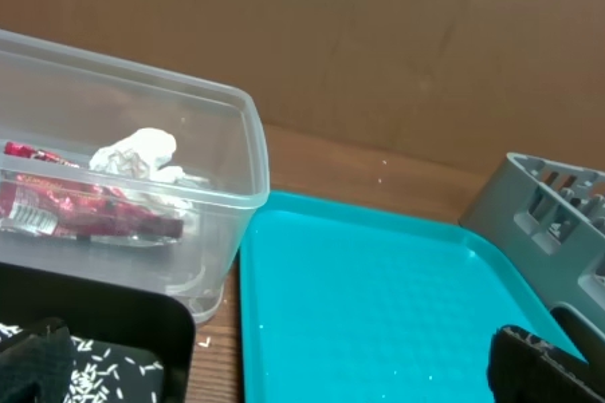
Operator: side-to-side offset of the teal plastic tray at pixel (381,293) from fingertips
I need it in centimeters.
Robot: 8.7 centimeters right.
Operator: From where this photo was taken, how far away is the red wrapper at pixel (47,206) (centimeters)?
Robot: Around 23.4 centimeters.
Operator: In this picture, the red wrapper at pixel (47,206) is left of the gripper or right?
Robot: Left.
